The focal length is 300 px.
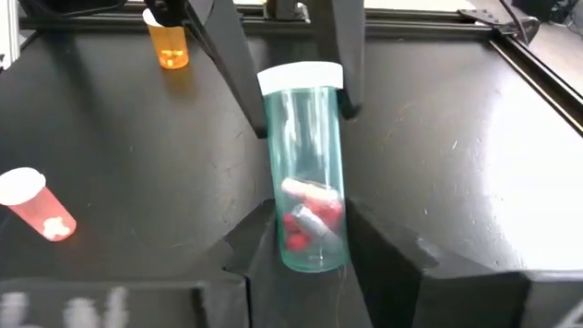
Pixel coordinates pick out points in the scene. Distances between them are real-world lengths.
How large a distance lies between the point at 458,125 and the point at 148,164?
34.6 centimetres

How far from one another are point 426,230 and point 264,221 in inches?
8.59

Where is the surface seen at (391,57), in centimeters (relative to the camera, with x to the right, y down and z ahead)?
(15.1, -16.1, 45.2)

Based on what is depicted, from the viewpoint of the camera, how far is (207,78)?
38.9cm

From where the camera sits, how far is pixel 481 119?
366 millimetres

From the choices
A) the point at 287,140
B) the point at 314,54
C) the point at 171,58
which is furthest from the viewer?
the point at 314,54

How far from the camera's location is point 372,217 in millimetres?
87

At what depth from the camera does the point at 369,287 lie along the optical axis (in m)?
0.084

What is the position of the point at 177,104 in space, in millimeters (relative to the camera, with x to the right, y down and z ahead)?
(-134, -70, 351)

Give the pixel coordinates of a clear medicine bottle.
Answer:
(304,164)

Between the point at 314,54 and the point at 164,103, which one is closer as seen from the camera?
the point at 164,103

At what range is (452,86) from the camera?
0.411 metres

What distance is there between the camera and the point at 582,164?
32.3 centimetres

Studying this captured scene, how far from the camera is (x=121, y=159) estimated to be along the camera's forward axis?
0.291 meters

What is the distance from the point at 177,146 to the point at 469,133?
326mm

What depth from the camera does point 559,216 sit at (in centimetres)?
27.7

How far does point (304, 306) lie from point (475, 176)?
0.217 meters

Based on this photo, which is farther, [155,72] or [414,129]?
[155,72]
